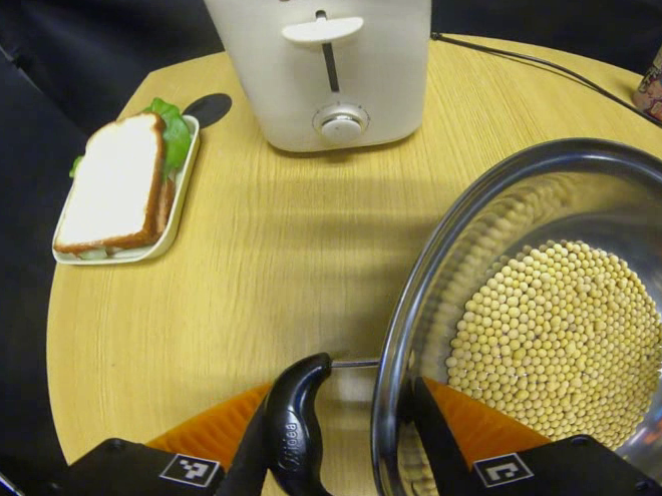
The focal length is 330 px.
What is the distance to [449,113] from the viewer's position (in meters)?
0.236

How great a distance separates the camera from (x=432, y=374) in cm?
14.6

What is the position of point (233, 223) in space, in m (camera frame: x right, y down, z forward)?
(-0.068, -0.019, 0.215)

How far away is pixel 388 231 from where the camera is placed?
0.199m

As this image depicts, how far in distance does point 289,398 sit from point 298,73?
186 mm

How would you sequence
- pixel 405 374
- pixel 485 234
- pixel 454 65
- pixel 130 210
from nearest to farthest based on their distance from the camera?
pixel 405 374, pixel 485 234, pixel 130 210, pixel 454 65

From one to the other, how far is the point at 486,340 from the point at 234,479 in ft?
0.475

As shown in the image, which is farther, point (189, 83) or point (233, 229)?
point (189, 83)

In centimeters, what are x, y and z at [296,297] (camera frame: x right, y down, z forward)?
(-2.1, 3.3, 18.9)

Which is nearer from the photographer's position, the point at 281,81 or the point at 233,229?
the point at 281,81

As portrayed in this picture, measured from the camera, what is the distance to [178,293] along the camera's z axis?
19.8 centimetres

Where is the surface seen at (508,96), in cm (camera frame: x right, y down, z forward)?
(16.6, -16.7, 24.2)

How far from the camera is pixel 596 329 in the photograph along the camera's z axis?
0.141 metres

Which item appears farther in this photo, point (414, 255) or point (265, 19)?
point (414, 255)

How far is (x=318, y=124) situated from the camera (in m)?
0.193

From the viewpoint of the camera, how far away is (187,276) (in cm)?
20.2

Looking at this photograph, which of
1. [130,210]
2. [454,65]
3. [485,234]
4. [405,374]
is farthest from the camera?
[454,65]

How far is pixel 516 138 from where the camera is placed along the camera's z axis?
21.9 centimetres

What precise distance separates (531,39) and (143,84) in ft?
1.788

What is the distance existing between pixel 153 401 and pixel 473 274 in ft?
0.727

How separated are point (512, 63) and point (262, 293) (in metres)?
0.376

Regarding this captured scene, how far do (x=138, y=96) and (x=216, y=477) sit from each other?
1.468ft

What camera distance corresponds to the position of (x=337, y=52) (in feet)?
0.480
